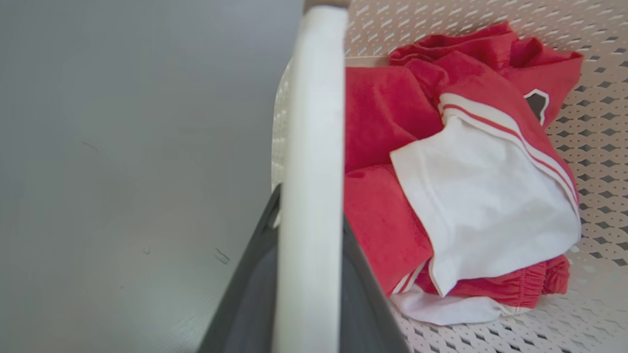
- From the surface at 379,227, how far is the surface at 404,255?
- 22 millimeters
- camera to the surface at 379,227 distance pls
- 157 millimeters
- Find the depth of the surface at 151,94.
- 307 millimeters
- Could you work out the distance between the surface at 478,91 and the surface at 583,28?
- 109 millimeters
- Checking: how far is the surface at 8,52 from my camera right now?
- 277 millimeters
